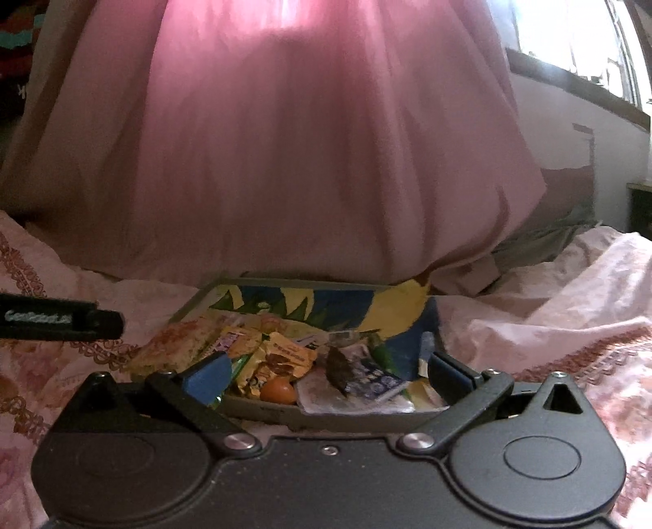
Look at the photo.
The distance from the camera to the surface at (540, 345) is 28.6 centimetres.
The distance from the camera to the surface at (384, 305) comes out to 45.6 centimetres.
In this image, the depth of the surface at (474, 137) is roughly 44.5 centimetres.
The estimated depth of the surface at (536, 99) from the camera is 53.6 centimetres.
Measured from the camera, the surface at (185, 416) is 6.4 centimetres away.
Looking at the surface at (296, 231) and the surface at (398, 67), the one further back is the surface at (296, 231).
